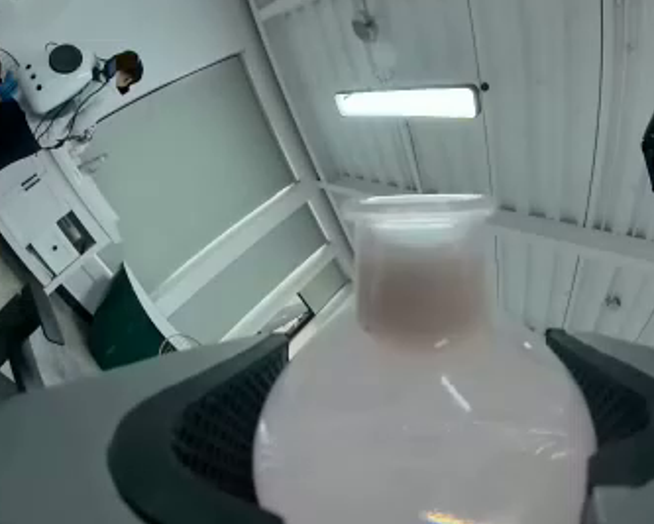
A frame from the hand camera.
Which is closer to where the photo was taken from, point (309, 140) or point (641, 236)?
point (641, 236)
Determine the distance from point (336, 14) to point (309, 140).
1.30 m
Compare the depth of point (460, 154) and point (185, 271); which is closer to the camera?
point (460, 154)
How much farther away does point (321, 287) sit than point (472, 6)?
3.13 m
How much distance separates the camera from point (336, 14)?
1.74 m
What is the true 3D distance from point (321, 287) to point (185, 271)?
1.82 m
